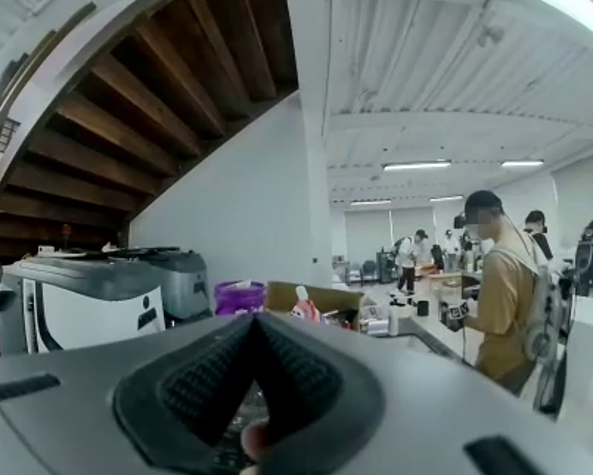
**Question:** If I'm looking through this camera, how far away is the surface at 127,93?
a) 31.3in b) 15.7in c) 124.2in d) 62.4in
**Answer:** a

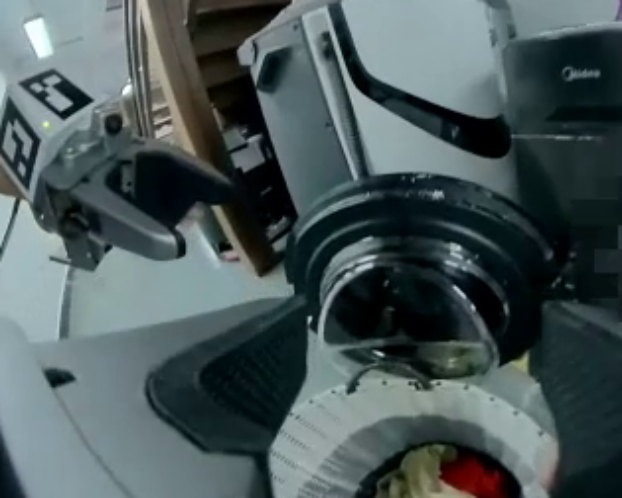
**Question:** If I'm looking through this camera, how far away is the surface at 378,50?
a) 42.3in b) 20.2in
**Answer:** b

